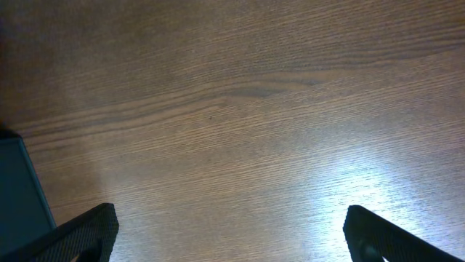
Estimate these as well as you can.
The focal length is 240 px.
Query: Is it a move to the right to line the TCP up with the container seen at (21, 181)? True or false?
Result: False
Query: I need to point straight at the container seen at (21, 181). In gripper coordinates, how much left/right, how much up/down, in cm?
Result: 23.0 cm left; 8.6 cm down
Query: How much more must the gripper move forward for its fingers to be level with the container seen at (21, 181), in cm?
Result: 13.6 cm
